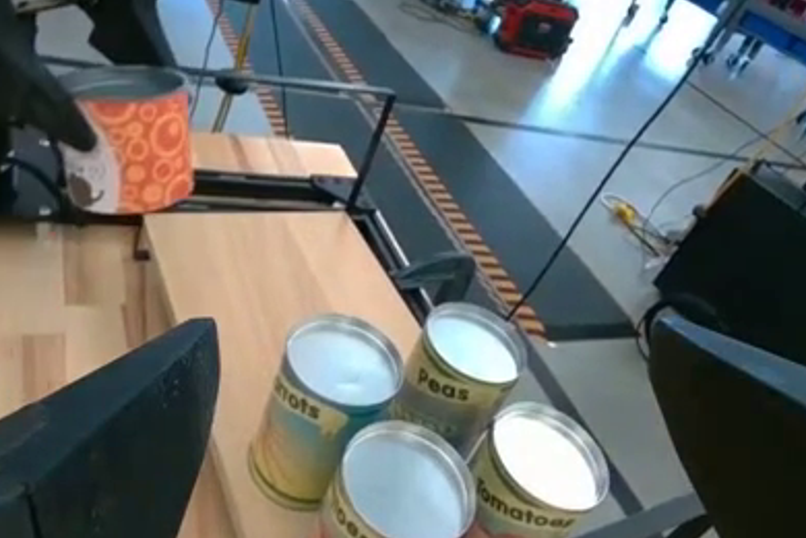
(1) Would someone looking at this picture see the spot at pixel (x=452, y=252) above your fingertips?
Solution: Yes.
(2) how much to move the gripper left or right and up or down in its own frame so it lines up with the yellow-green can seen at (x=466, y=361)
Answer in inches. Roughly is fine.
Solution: Move the gripper 2 inches right and 6 inches down.
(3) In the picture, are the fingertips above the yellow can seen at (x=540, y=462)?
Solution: Yes.
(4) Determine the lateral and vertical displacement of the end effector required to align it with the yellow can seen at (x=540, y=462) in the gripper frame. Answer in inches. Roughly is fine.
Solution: To center the yellow can seen at (x=540, y=462) on the tool axis, the gripper moves 3 inches right and 7 inches down.
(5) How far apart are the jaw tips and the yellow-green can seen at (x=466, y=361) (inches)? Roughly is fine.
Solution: My estimate: 12 inches.
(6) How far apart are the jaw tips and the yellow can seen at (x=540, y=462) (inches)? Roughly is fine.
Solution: My estimate: 11 inches.
